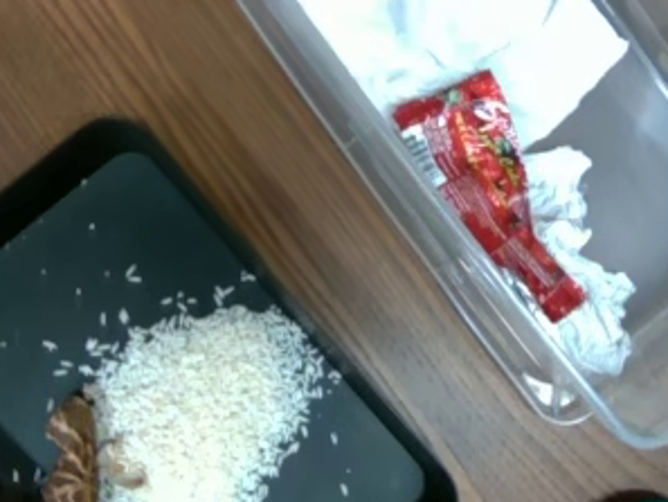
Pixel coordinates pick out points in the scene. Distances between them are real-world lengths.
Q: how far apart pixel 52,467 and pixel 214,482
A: It's about 8.3 centimetres.
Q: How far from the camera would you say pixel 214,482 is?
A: About 39.4 centimetres from the camera.
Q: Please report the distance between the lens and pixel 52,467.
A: Depth: 39.0 centimetres.
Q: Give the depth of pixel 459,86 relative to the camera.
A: Close to 38.1 centimetres.
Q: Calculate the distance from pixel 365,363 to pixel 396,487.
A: 7.1 centimetres
